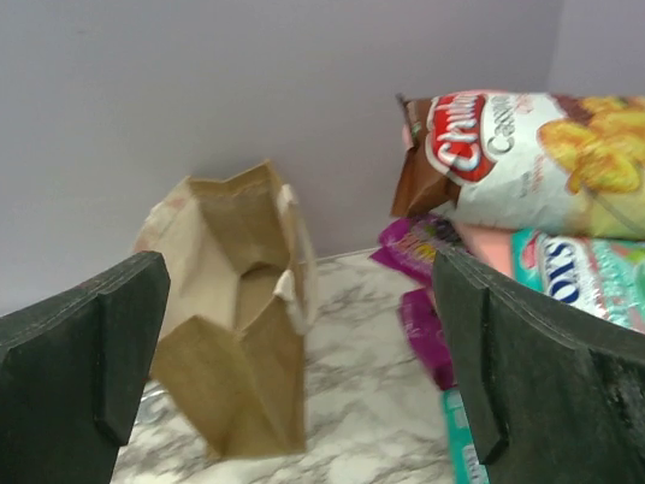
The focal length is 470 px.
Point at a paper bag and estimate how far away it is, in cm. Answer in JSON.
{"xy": [237, 316], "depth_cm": 81.8}
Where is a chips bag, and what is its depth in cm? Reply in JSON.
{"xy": [555, 159], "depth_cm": 36.3}
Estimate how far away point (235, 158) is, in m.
0.725
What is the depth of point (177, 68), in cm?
61.6
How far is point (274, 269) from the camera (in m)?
0.867
